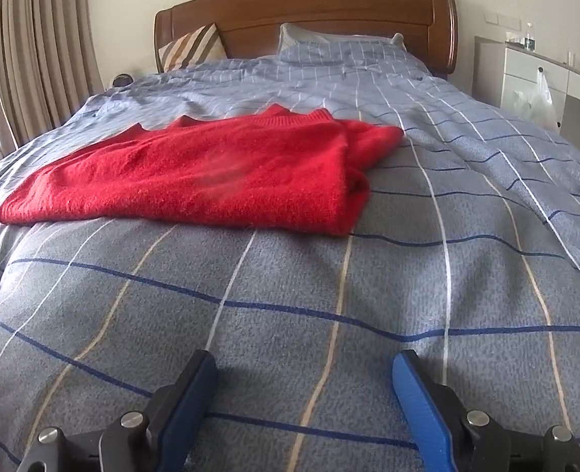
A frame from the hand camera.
Checking: how far is the surface at <262, 51> from my camera right now in millimetres? No need to be exact.
Answer: 1569
Which has the lower depth value, the surface at <318, 262> or the surface at <548, 142>?
Answer: surface at <318, 262>
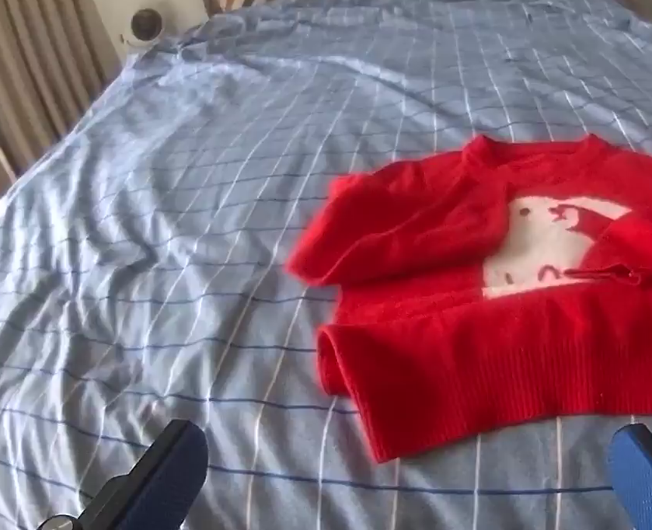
Checking: how far is the surface at <404, 475> from my camera right now in millimetres? No need to be exact.
Answer: 261
Which has the lower depth value, the surface at <375, 166> or the surface at <255, 8>?
Answer: surface at <375, 166>
